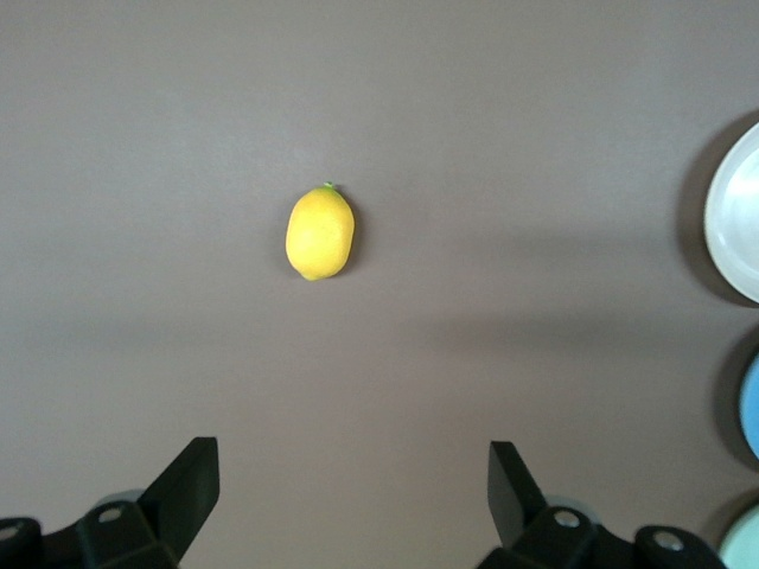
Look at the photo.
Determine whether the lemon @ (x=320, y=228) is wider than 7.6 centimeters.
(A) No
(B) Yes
A
